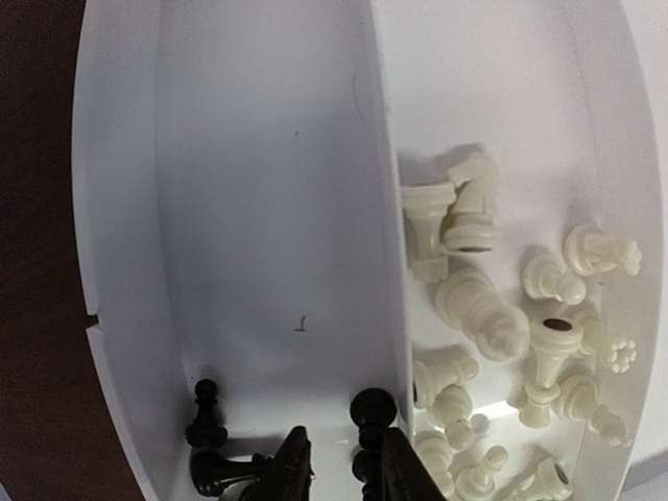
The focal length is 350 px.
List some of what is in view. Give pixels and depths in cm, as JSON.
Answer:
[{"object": "tray", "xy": [271, 209], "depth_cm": 10.9}]

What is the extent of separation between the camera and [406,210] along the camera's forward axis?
0.093 meters

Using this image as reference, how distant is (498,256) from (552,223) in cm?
2.3

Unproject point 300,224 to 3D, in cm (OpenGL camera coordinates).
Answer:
(-1.3, 1.1, -10.9)

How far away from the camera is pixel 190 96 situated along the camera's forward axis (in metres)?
0.106

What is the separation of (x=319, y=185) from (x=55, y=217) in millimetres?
118

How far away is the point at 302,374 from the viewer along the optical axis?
114mm

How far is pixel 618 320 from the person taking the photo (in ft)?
0.310

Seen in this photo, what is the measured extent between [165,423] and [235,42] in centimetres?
13.2

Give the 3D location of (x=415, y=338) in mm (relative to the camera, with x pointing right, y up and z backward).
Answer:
(23, -25, -109)

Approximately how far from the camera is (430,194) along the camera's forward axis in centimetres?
9.2

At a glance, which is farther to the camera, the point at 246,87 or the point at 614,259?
the point at 246,87

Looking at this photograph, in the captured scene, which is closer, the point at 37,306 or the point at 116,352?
the point at 116,352

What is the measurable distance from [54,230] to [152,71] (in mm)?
80

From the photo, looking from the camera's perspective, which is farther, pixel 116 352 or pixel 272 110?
pixel 272 110

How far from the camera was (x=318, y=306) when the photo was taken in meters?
0.111

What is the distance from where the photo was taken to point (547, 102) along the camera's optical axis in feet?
0.326

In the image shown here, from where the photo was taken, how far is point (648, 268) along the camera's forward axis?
0.262 ft
